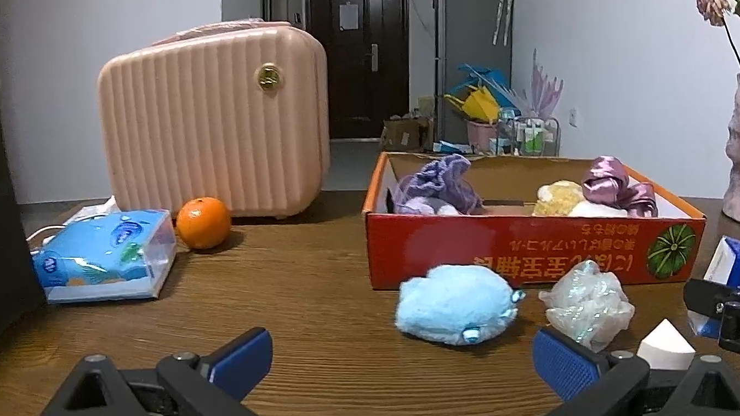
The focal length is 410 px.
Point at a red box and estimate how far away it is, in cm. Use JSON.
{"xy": [529, 250], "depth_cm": 33.2}
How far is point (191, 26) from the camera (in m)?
2.21
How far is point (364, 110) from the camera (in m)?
4.65
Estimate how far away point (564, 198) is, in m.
0.42
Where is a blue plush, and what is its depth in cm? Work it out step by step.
Location: (456, 305)
Endpoints: (399, 294), (517, 313)
Apparent span = sqrt((517 - 399)^2 + (313 - 294)^2) = 120 px
Actual span ≈ 8.6 cm
Distance from the camera = focal length * actual span / apparent span = 410 * 8.6 / 120 = 29.4 cm
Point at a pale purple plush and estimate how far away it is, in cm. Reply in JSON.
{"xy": [440, 178], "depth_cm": 38.1}
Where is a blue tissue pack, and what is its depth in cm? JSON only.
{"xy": [118, 255], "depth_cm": 30.3}
